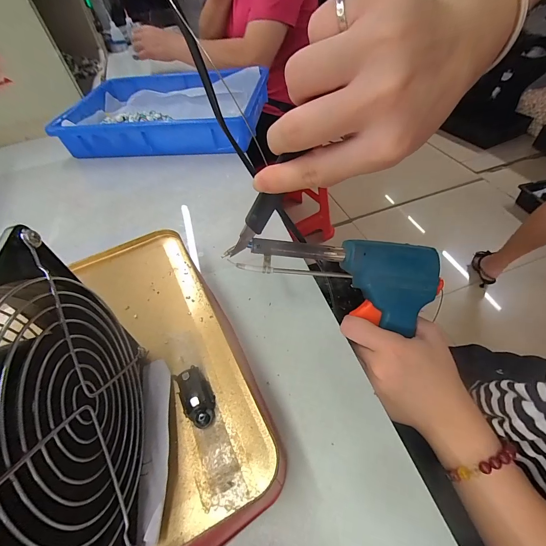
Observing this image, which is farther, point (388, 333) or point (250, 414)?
point (388, 333)

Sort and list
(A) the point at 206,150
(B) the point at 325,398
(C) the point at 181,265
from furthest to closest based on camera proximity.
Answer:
1. (A) the point at 206,150
2. (C) the point at 181,265
3. (B) the point at 325,398

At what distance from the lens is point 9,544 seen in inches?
3.21

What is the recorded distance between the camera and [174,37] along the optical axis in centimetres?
71.9

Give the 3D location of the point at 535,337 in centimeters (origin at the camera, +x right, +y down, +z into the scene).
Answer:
(95.6, 23.6, 107.5)

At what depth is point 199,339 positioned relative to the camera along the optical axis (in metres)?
0.21

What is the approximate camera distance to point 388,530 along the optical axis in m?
0.18

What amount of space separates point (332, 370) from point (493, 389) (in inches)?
5.03

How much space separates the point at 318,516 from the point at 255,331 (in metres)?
0.14

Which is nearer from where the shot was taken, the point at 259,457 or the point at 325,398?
the point at 259,457

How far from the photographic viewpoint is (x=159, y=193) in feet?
1.52

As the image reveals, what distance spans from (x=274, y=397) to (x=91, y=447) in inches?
5.71

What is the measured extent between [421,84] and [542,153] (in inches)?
86.77

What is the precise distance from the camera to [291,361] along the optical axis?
26.2 cm

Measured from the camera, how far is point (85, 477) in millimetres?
117

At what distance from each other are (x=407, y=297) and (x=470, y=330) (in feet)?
3.74

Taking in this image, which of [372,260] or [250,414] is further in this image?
[372,260]

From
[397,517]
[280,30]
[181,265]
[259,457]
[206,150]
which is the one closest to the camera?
[259,457]

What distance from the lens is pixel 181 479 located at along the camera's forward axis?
6.30 inches

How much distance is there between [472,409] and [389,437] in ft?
0.28

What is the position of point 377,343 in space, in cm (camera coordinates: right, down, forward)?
(8.8, 5.9, 24.8)

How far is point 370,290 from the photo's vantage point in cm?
25.8

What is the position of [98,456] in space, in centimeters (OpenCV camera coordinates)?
(-7.6, 8.0, 12.8)
